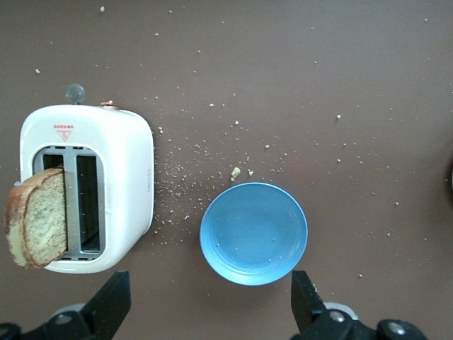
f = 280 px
If the image were mirrored left to right before planning, on which side, left or right, would the toaster appear?
[A] left
[B] right
[B] right
Would turning the camera left reduce the error in centring the toaster?
[A] yes
[B] no
[A] yes
